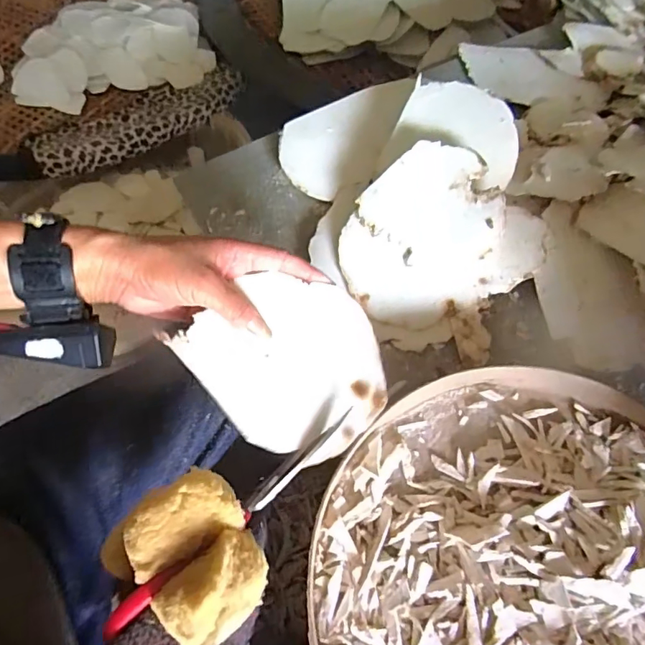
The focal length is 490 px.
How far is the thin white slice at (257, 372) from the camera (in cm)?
34.9
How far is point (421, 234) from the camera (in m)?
0.448
